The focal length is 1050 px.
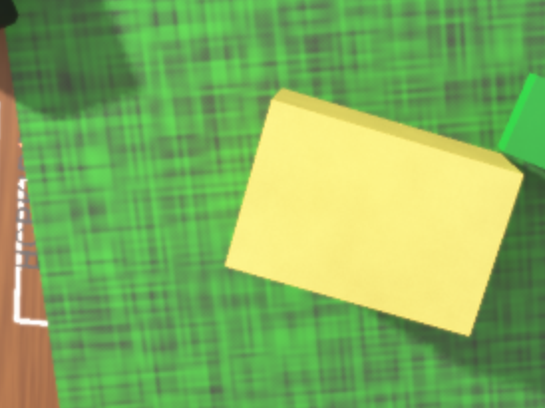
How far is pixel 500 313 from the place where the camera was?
41.3 centimetres

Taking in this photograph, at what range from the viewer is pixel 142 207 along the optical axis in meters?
0.416

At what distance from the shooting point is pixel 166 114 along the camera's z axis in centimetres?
40.9

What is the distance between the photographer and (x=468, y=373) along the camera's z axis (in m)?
0.419

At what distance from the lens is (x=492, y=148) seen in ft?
1.318

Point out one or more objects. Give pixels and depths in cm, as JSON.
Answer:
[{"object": "block", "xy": [372, 211], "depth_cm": 35.6}]

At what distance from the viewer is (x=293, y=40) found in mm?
400
